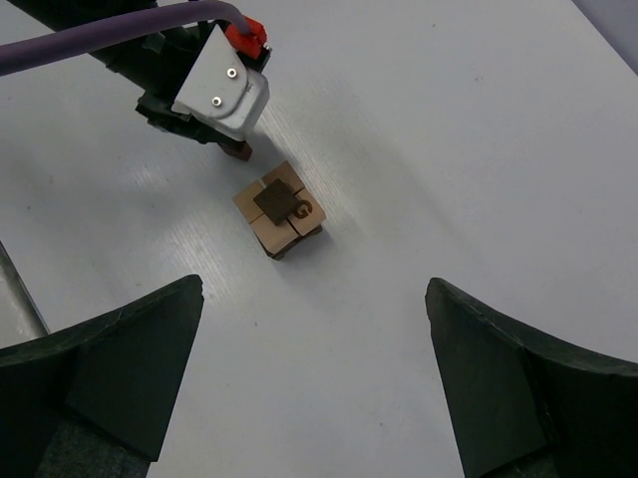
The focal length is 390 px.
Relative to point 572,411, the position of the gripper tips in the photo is higher.
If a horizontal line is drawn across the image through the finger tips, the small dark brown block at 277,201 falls above it.
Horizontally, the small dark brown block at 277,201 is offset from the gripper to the left.
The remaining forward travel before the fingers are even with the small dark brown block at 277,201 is 6.3 inches.
